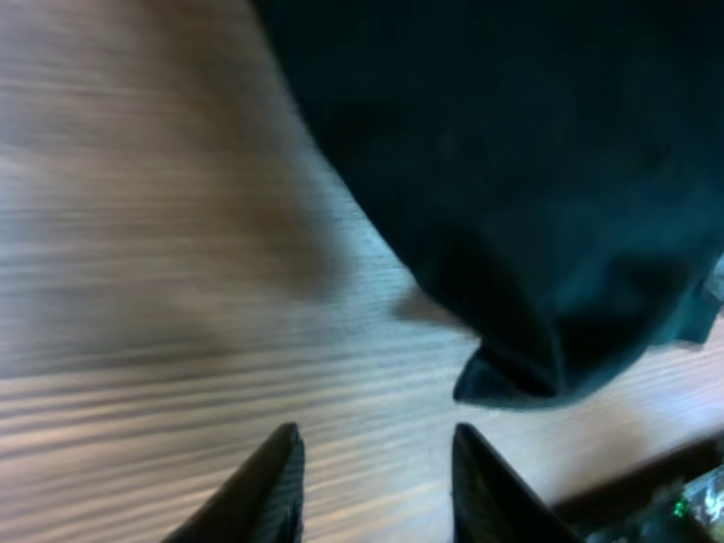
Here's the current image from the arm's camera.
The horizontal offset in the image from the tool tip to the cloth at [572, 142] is 3.7 cm right.
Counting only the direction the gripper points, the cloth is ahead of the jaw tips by 2.3 cm.
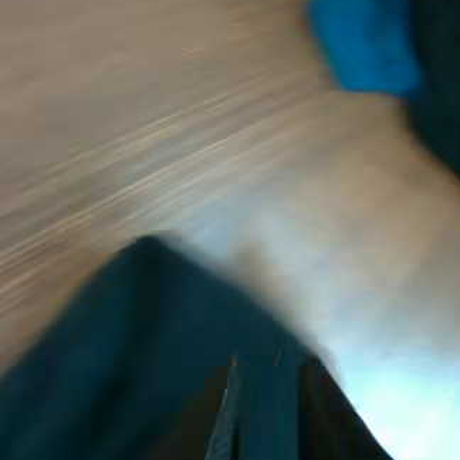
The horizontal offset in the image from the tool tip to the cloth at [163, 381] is 4.8 cm left.
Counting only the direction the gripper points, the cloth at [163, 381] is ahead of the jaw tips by 8.2 cm.
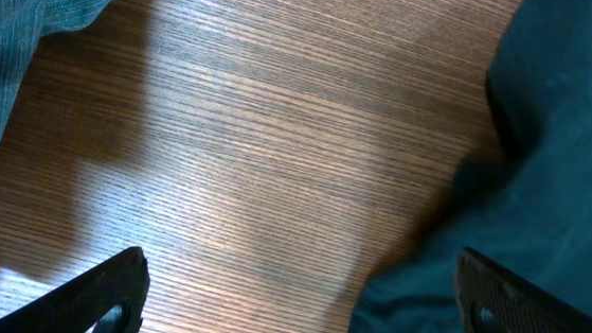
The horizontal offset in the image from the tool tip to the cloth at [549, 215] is 12.5 cm right.
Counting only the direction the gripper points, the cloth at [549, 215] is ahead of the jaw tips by 6.8 cm.
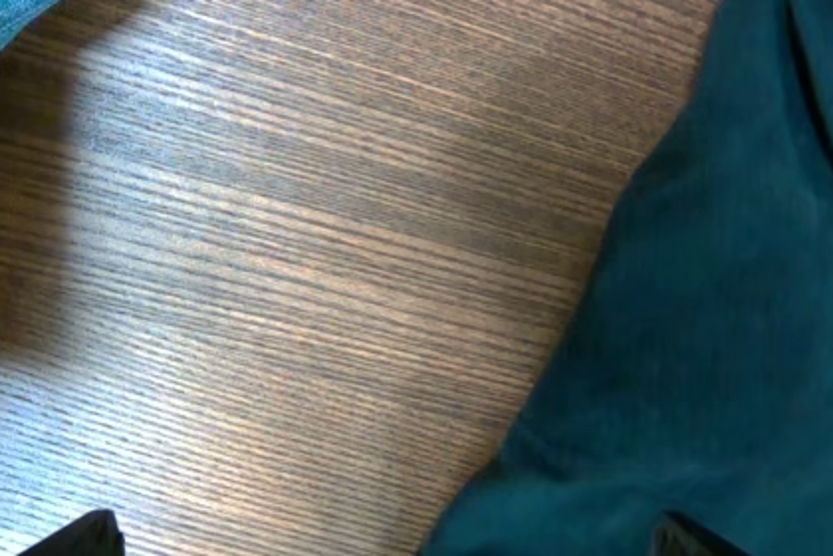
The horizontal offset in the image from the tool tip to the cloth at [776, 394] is 10.0 cm right.
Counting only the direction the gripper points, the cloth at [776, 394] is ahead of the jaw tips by 6.9 cm.
